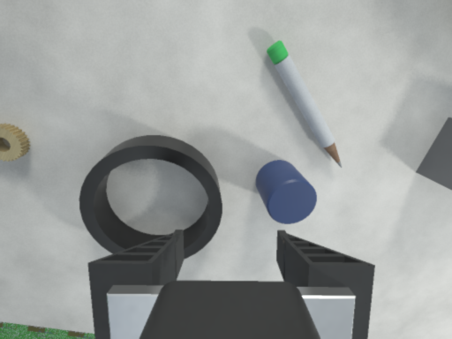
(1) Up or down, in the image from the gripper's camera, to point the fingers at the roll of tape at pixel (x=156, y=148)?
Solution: up
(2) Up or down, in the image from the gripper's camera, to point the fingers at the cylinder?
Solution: up
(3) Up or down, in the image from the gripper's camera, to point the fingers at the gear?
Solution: up
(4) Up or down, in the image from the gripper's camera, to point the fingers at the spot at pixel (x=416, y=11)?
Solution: up
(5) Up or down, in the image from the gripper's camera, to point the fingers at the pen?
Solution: up
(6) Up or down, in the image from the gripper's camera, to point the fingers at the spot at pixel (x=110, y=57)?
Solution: up
